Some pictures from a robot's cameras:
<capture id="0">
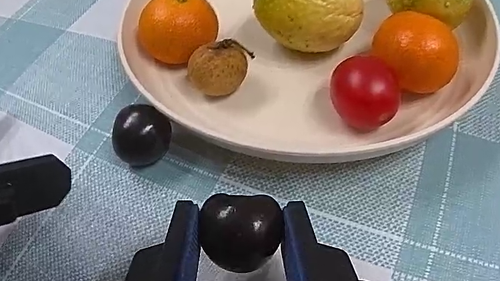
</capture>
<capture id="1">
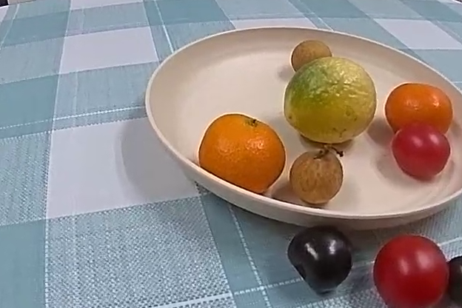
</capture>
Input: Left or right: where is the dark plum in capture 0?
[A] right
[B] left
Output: [B]
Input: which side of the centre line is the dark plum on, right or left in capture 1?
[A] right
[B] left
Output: [A]
